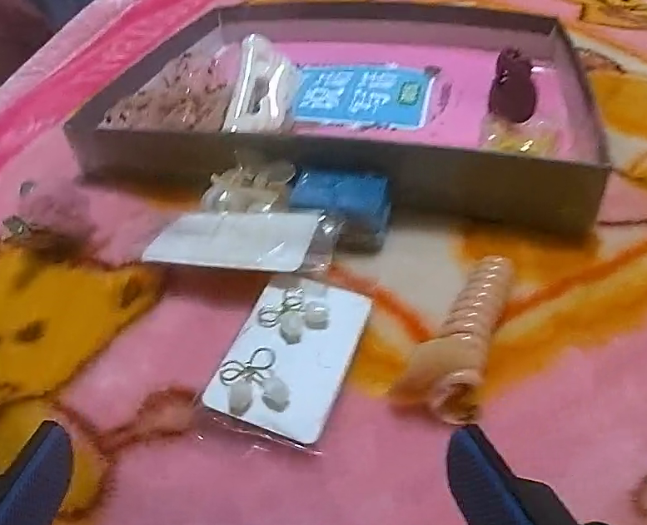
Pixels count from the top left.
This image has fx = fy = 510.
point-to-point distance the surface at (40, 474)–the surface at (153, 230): 18.2 cm
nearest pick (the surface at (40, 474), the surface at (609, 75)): the surface at (40, 474)
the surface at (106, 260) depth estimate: 24.0 cm
